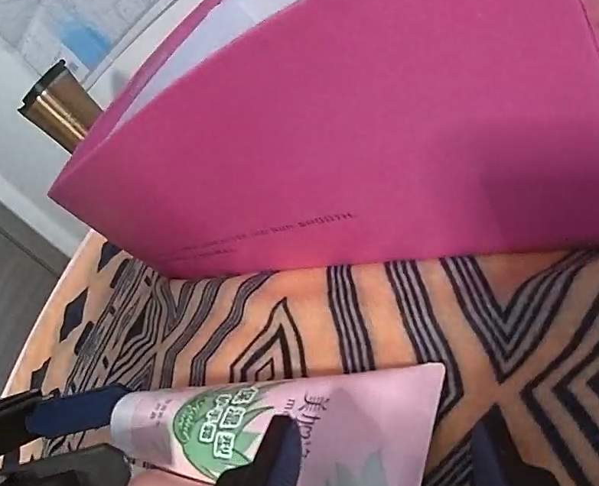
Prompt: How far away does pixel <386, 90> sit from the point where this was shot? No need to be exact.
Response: 11 centimetres.

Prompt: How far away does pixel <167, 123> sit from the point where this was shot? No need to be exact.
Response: 16 centimetres.

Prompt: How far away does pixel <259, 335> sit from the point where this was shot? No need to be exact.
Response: 21 centimetres.

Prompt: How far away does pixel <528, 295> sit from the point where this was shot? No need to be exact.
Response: 13 centimetres.

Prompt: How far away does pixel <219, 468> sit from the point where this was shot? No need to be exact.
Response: 14 centimetres.

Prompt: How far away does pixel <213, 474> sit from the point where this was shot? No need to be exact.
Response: 14 centimetres.

